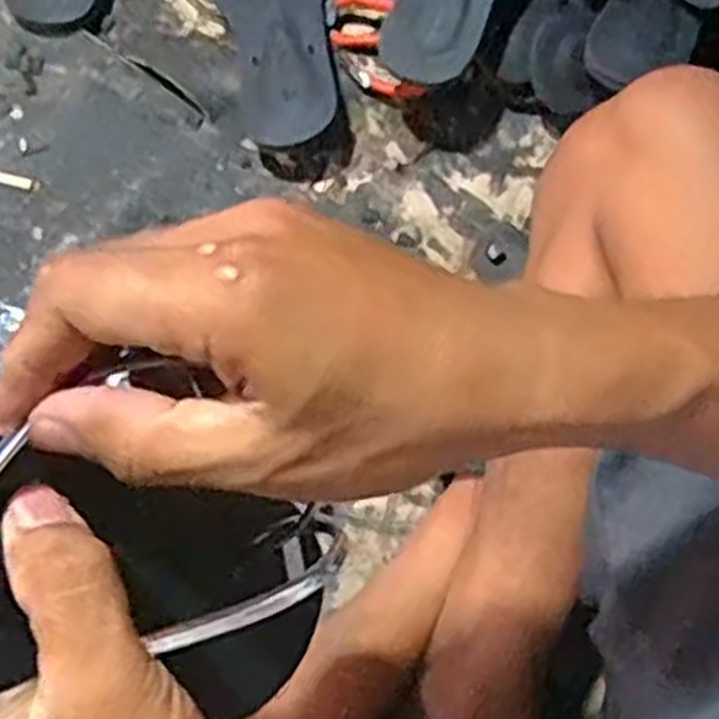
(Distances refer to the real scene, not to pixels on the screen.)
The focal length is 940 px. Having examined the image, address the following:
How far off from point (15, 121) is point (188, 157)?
0.131 meters

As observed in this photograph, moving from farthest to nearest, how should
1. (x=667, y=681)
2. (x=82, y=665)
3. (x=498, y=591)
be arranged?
(x=498, y=591) > (x=667, y=681) > (x=82, y=665)

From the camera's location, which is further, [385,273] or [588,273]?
[588,273]

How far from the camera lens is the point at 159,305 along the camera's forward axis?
0.742 feet

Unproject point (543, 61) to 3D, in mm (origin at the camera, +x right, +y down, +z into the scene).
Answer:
(137, -221, 679)

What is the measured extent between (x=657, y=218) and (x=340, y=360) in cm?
28.7

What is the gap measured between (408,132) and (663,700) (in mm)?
445

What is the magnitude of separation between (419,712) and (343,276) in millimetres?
349

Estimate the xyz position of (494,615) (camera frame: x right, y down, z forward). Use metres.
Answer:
(0.075, 0.141, 0.516)

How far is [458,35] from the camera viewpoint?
660 millimetres

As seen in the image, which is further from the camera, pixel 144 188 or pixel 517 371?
pixel 144 188

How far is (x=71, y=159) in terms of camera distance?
710 millimetres

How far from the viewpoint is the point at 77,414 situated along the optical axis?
9.84 inches

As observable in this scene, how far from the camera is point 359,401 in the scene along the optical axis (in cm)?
23.6

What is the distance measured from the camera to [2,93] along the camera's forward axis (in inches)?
28.43

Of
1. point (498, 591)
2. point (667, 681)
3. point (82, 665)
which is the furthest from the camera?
point (498, 591)

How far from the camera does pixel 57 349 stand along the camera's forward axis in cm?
24.3

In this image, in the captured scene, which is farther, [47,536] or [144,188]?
[144,188]

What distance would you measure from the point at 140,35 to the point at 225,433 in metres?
0.577

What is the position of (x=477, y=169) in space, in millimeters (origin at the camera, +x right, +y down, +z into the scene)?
(91, -146, 709)

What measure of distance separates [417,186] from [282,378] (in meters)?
0.502

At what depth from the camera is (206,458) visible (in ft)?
0.799

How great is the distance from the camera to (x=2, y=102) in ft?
2.364
